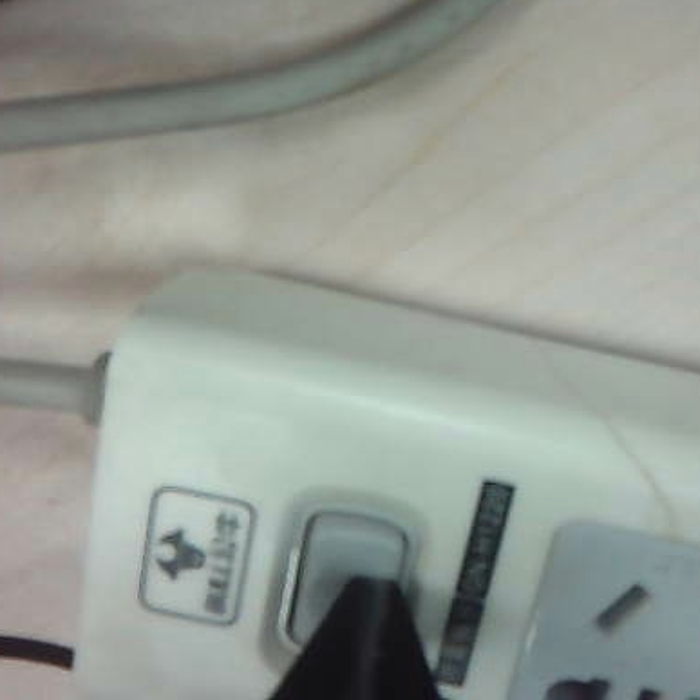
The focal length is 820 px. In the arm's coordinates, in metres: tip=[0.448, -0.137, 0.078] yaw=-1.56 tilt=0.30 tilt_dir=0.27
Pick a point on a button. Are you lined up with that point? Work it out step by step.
Button: at (342, 577)
Spot straight below the gripper: (413, 459)
Error right in the picture: about -0.003 m
Error up in the picture: about 0.003 m
Picture right, in the arm's axes = (cos(yaw), sin(yaw)) = (cos(-1.56), sin(-1.56)) = (0.011, -1.000)
Picture up, in the arm's axes = (-sin(yaw), cos(yaw)) = (1.000, 0.011)
Move = error right * picture right + error up * picture up = -0.003 * (0.011, -1.000) + 0.003 * (1.000, 0.011) = (0.003, 0.003) m
Target = tip + move = (0.448, -0.137) + (0.003, 0.003) = (0.451, -0.134) m
Distance to move = sqrt(0.003^2 + 0.003^2) = 0.004 m
Lined up (within 0.02 m)? 0.004 < 0.02, so yes
